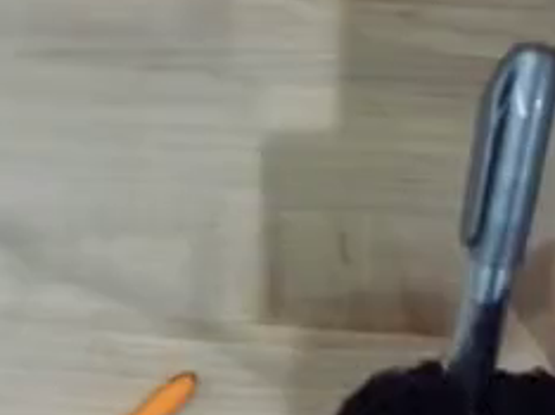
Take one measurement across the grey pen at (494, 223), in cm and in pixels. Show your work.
Physical size ≈ 1.4 cm
Edges: (464, 218), (529, 230)
Apparent size = √((529 - 464)² + (230 - 218)²) = 66 px
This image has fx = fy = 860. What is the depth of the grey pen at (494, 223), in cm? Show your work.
Distance = focal length × physical size / apparent size = 860 × 1.4 / 66 = 18.2 cm
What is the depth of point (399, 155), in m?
0.310
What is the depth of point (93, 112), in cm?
30.1
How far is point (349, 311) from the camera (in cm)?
33.4
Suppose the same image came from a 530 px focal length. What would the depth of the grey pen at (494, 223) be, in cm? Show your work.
Distance = focal length × physical size / apparent size = 530 × 1.4 / 66 = 11.2 cm
